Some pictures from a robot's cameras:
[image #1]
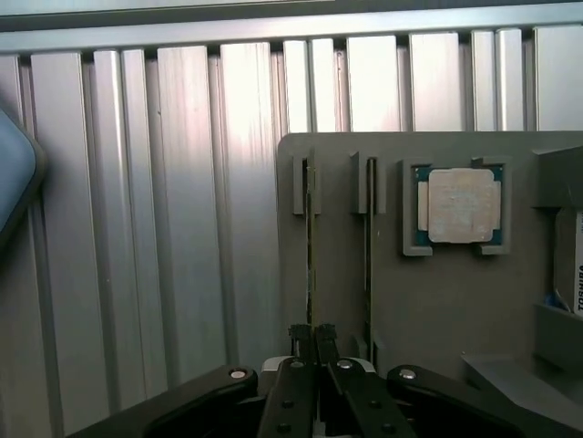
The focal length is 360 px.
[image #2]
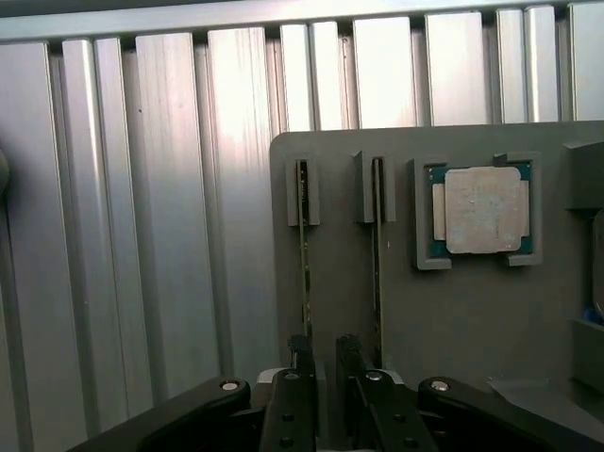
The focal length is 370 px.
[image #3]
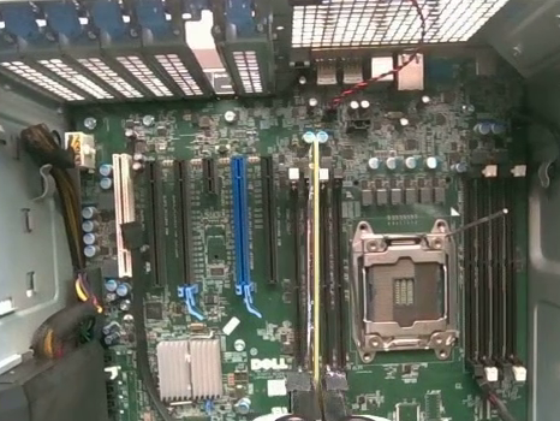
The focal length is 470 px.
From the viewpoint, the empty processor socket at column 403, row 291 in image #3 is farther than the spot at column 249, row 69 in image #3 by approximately 6 cm.
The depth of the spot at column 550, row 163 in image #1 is 21 cm.
